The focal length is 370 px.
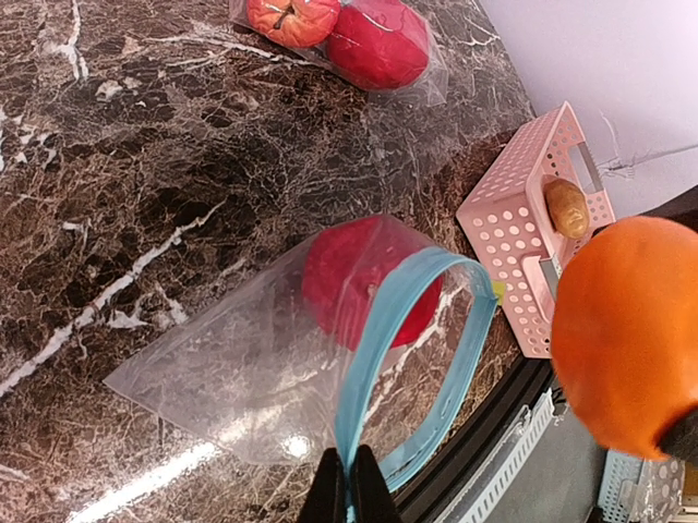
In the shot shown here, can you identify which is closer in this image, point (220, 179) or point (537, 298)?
point (220, 179)

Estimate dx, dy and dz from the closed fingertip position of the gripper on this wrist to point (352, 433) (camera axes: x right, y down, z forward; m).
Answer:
(0.001, -0.015, -0.013)

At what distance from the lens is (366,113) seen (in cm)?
28.8

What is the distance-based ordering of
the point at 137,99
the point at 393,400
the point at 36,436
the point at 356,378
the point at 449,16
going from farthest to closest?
the point at 449,16 > the point at 393,400 > the point at 137,99 > the point at 36,436 > the point at 356,378

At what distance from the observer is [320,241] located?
0.185m

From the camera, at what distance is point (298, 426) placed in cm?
20.7

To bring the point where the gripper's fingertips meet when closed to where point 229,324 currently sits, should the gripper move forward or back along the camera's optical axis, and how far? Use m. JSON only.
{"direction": "forward", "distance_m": 0.104}

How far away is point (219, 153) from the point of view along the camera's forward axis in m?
0.208

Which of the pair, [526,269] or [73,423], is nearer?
[73,423]

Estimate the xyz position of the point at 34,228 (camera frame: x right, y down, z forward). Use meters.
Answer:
(-0.150, -0.017, 0.141)

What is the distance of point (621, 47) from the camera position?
0.430 metres

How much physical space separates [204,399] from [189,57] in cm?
20.7

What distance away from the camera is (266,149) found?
0.228m

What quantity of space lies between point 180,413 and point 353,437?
0.437 ft

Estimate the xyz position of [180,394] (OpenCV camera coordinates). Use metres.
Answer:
(-0.083, 0.069, 0.175)

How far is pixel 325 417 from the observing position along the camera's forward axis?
0.714ft

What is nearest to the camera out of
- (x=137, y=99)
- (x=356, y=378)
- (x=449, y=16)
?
(x=356, y=378)

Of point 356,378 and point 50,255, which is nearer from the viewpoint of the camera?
point 356,378

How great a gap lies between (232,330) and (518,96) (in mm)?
549

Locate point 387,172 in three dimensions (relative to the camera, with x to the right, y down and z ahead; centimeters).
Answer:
(3.8, -7.2, 29.0)

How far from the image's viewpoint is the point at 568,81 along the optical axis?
51.9 centimetres

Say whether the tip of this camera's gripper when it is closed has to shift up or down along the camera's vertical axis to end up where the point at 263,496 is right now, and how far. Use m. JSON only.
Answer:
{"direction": "down", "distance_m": 0.084}

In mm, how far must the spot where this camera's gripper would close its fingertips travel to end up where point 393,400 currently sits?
176

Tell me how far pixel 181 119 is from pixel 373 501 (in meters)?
0.212

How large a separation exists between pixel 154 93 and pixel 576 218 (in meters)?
0.500

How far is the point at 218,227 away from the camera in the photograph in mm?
203

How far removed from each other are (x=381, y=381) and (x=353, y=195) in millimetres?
134
